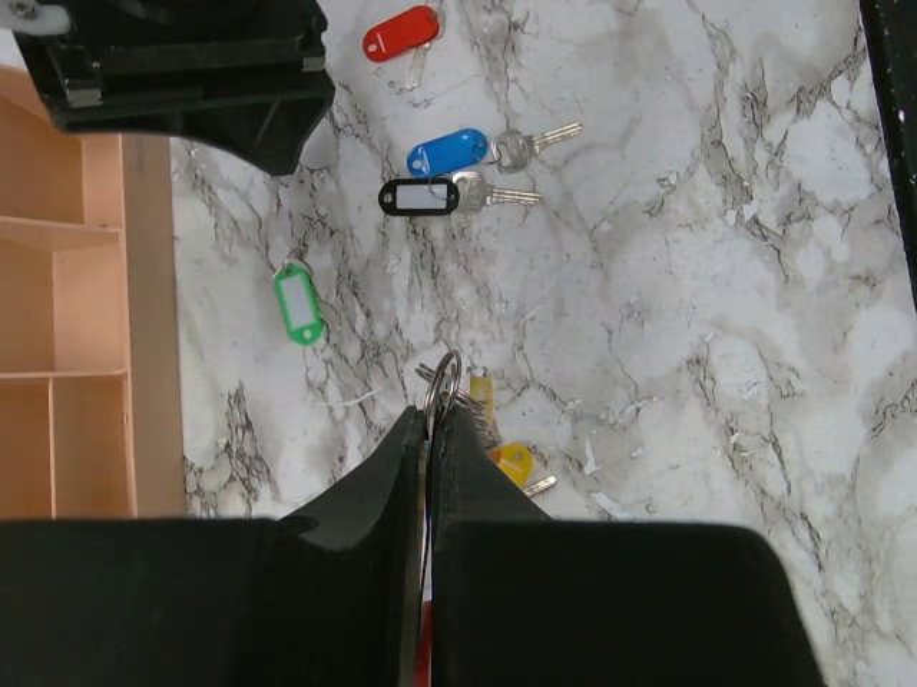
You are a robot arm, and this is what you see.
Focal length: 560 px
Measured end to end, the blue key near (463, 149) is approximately 0.049 m.
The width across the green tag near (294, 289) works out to 0.022 m.
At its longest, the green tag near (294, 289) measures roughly 0.052 m.
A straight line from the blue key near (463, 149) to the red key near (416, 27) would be 0.083 m long.
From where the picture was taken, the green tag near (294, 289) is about 0.334 m away.
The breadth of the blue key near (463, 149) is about 0.021 m.
